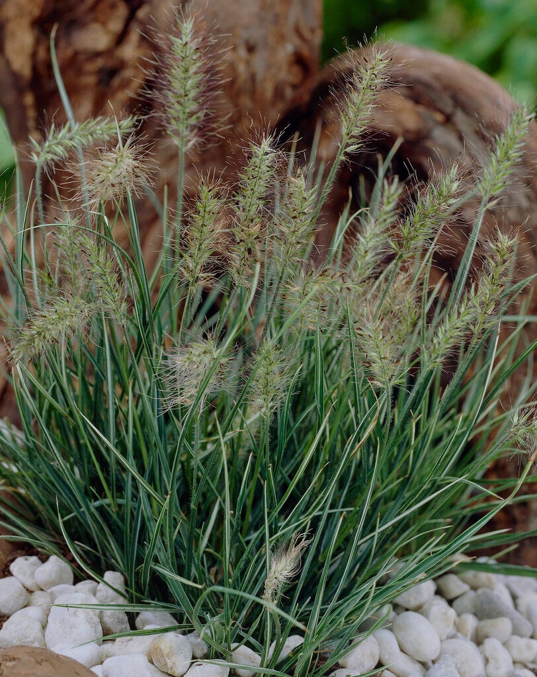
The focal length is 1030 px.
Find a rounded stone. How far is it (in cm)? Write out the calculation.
Position in the image: (416, 637)
Opposite edges: (399, 616), (434, 658)
Apparent span = √((434 - 399)² + (658 - 616)²) = 55 px
Actual span ≈ 4.8 cm
Distance = focal length × actual span / apparent span = 1030 × 4.8 / 55 = 89.9 cm
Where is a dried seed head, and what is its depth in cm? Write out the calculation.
Position in the image: (284, 566)
Opposite edges: (265, 601), (303, 533)
Apparent span = √((303 - 265)² + (601 - 533)²) = 78 px
Actual span ≈ 5.6 cm
Distance = focal length × actual span / apparent span = 1030 × 5.6 / 78 = 73.9 cm
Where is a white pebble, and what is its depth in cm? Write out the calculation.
Position in the image: (73, 622)
Opposite edges: (45, 643), (94, 602)
Apparent span = √((94 - 45)² + (643 - 602)²) = 64 px
Actual span ≈ 5.2 cm
Distance = focal length × actual span / apparent span = 1030 × 5.2 / 64 = 83.7 cm
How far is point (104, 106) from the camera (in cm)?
118.7
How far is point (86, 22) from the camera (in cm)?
115.6
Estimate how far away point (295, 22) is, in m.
1.25
